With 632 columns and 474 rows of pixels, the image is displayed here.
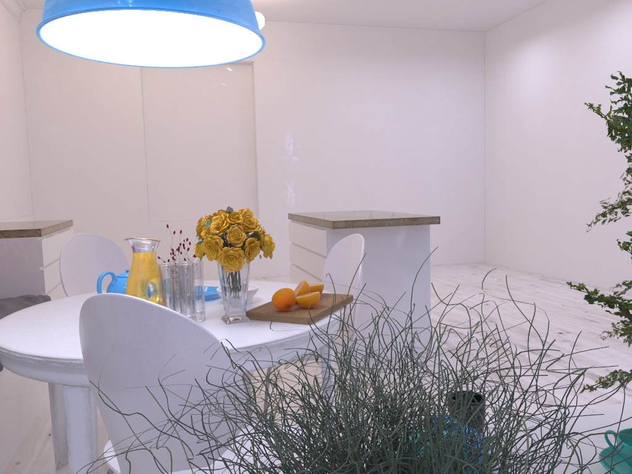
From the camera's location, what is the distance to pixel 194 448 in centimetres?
100

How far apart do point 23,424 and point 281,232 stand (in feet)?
14.1

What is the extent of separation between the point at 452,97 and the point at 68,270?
5577 mm

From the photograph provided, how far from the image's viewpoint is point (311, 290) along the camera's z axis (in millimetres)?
1829

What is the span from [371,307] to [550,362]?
106cm

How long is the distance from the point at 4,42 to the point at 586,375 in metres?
5.40

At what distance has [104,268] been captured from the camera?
2.68 m

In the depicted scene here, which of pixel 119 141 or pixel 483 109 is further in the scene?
pixel 483 109

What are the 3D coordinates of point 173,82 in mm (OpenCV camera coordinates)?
(-1593, -1732, 6130)

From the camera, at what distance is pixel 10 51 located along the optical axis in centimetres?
519

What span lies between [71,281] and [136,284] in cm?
106

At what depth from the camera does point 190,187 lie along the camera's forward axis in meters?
6.27

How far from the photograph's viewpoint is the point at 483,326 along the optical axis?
3.95m

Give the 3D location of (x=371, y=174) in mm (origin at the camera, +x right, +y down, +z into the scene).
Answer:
(681, -757, 6677)

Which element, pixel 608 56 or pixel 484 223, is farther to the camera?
pixel 484 223

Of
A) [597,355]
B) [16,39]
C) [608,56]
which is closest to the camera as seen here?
[597,355]

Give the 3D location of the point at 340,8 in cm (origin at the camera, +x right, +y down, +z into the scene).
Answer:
(27, -245, 587)

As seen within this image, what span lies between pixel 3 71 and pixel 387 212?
3748mm

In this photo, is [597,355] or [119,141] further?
[119,141]

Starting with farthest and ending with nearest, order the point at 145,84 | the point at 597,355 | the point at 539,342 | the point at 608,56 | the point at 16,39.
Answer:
the point at 145,84
the point at 16,39
the point at 608,56
the point at 539,342
the point at 597,355

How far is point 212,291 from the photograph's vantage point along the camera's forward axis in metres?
2.11

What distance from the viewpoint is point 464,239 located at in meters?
7.07

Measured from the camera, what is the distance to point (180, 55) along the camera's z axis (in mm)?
1694
